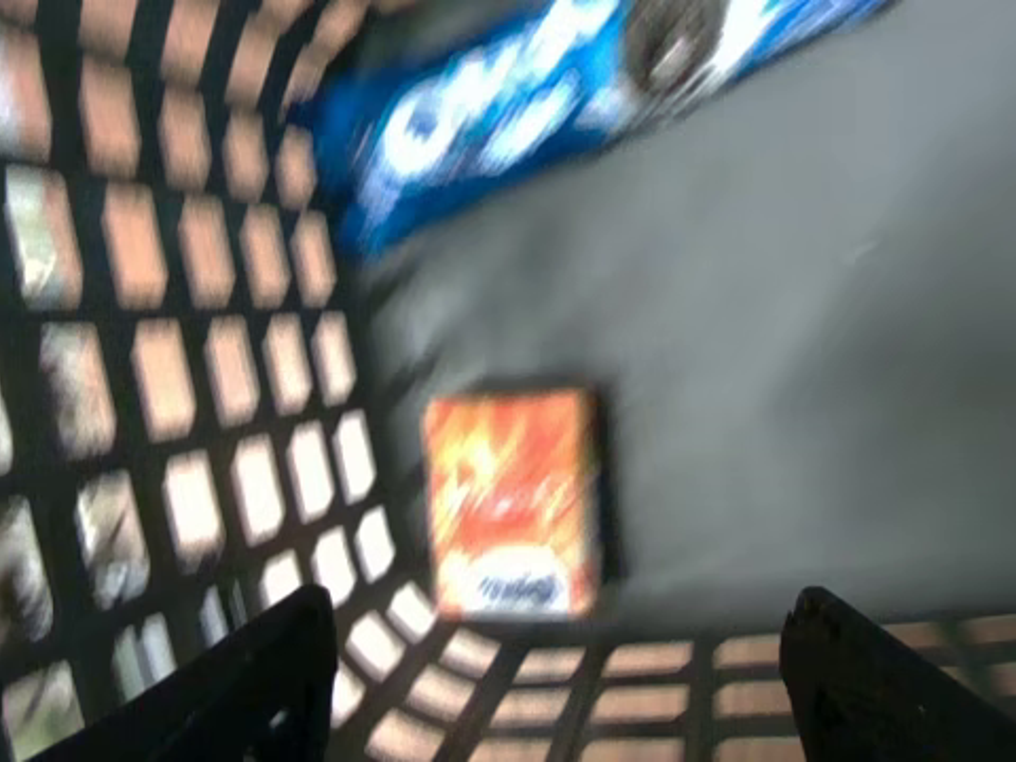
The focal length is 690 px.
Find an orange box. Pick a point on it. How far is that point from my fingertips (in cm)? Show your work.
Where the fingertips would meet: pixel (549, 626), depth ≈ 9.5 cm
Orange box: pixel (511, 441), depth ≈ 23.0 cm
Forward = object depth - fingertip depth = 23.0 - 9.5 = 13.5 cm
Right of the fingertips ≈ -1.4 cm
Down from the fingertips ≈ -1.4 cm
Straight-line distance = √(forward² + right² + down²) = √(13.5² + (-1.4)² + (-1.4)²) = 13.6 cm
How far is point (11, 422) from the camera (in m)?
0.14
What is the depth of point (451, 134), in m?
0.23
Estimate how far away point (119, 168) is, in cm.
17.8
